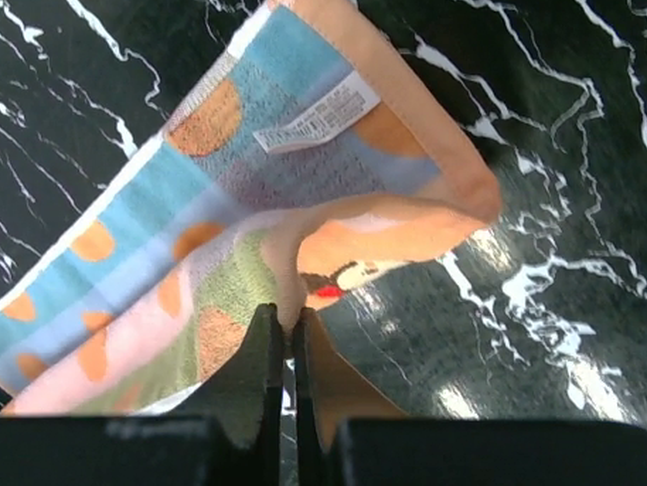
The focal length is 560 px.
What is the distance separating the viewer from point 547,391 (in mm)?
267

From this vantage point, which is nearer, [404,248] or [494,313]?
[404,248]

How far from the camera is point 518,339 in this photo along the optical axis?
0.837ft

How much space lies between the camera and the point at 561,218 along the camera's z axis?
21.5 centimetres

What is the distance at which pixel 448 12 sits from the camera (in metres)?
0.187

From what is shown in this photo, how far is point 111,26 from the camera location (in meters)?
0.238

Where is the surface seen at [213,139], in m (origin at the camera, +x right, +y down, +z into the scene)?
(-0.050, -0.046, 0.246)

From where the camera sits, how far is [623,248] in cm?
21.3

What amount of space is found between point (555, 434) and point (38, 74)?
0.977 feet

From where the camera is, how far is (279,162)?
0.783 feet

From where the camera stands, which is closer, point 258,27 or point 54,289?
point 258,27

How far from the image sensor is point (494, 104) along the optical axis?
7.85 inches

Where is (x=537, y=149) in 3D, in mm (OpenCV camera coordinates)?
(77, -34, 203)

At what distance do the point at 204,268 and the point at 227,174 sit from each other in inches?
1.82

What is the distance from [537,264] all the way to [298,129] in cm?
11.2

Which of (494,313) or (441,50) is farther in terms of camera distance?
(494,313)

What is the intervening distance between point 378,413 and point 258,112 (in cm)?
17.4
